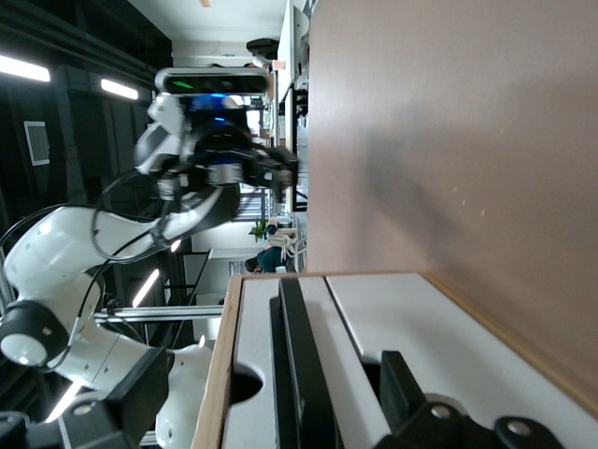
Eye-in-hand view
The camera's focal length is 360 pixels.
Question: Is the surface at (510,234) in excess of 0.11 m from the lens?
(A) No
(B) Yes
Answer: (B)

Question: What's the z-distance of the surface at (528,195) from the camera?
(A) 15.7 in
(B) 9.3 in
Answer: (B)

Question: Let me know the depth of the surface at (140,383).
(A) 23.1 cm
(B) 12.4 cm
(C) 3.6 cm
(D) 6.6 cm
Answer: (B)

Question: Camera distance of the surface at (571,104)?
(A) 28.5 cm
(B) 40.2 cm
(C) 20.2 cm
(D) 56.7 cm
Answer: (C)

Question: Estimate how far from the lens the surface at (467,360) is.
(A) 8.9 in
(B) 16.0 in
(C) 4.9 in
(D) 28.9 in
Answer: (A)

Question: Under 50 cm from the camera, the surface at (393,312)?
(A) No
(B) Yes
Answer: (B)

